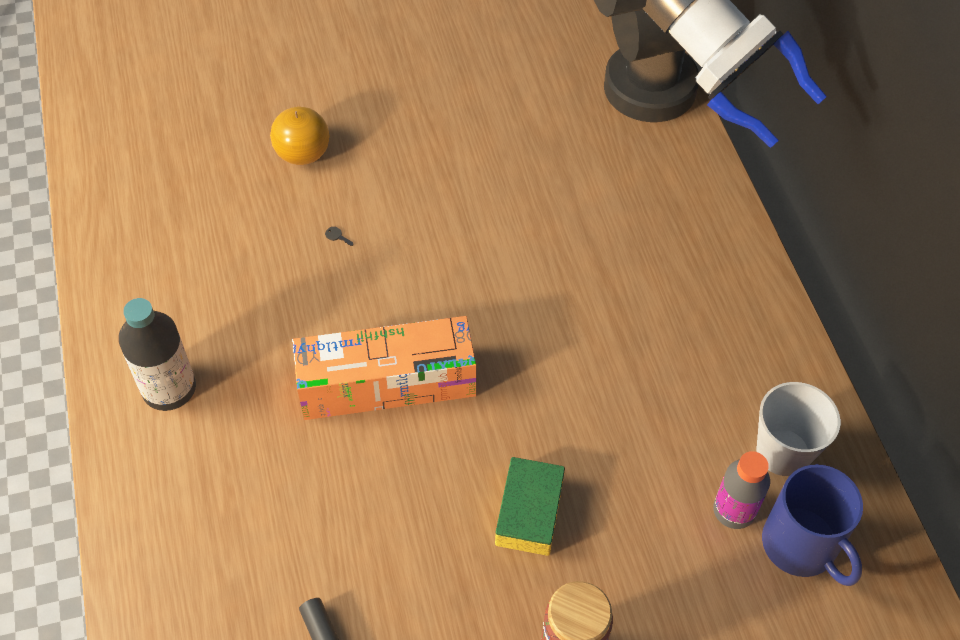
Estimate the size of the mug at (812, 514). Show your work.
Actual size ≈ 12.0 cm
Edges: (811, 575), (813, 465)
Size in pixels = √((813 - 811)² + (575 - 465)²) = 110 px
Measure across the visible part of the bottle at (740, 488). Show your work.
Actual size ≈ 4.7 cm
Edges: (722, 480), (763, 499)
Size in pixels = √((763 - 722)² + (499 - 480)²) = 45 px
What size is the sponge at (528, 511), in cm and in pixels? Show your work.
Actual size ≈ 9.9 cm
Edges: (521, 550), (538, 461)
Size in pixels = √((538 - 521)² + (550 - 461)²) = 91 px
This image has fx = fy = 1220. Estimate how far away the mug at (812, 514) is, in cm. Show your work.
Distance = focal length × actual size / size in pixels = 1220 × 12.0 / 110 = 133.1 cm
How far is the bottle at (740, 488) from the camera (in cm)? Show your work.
Distance = focal length × actual size / size in pixels = 1220 × 4.7 / 45 = 127.4 cm
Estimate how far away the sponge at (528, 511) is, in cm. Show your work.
Distance = focal length × actual size / size in pixels = 1220 × 9.9 / 91 = 132.7 cm
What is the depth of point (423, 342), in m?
1.38
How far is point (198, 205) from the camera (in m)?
1.58
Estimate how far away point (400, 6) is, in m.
1.79
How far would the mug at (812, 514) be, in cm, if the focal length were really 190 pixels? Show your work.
Distance = focal length × actual size / size in pixels = 190 × 12.0 / 110 = 20.7 cm
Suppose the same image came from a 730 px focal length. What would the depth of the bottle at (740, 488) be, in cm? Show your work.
Distance = focal length × actual size / size in pixels = 730 × 4.7 / 45 = 76.2 cm
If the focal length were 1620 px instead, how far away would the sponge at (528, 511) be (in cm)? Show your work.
Distance = focal length × actual size / size in pixels = 1620 × 9.9 / 91 = 176.2 cm
